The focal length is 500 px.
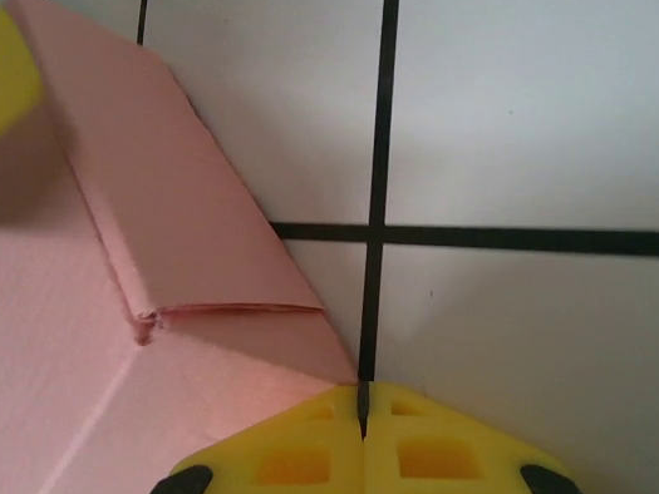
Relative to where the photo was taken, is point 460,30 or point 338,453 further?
point 460,30

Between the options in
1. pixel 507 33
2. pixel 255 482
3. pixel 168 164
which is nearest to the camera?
pixel 255 482

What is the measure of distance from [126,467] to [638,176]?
9.7cm

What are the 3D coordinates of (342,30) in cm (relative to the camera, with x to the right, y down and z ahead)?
(0.3, -4.8, 10.9)

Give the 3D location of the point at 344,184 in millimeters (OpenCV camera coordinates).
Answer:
(3, -13, 106)

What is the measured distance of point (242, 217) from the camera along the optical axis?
112mm

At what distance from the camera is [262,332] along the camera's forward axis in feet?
0.296

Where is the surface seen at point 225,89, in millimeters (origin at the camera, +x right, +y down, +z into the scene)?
(-28, -43, 134)

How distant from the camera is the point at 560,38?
7.9cm

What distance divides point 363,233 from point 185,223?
0.035 metres

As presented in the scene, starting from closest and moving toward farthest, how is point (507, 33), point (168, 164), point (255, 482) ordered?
1. point (255, 482)
2. point (507, 33)
3. point (168, 164)

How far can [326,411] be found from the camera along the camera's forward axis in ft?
0.264

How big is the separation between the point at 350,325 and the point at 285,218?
0.030 metres

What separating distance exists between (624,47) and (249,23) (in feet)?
0.302

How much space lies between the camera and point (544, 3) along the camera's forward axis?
8.1 cm

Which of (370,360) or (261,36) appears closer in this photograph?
(370,360)

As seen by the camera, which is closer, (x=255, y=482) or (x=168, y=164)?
(x=255, y=482)

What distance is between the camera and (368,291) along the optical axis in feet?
0.329

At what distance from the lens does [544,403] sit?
0.078 metres

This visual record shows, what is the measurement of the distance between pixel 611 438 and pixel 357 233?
57 millimetres

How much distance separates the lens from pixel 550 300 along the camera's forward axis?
0.078 meters

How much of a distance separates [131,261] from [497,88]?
0.068 meters

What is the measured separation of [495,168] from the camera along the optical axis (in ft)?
0.278
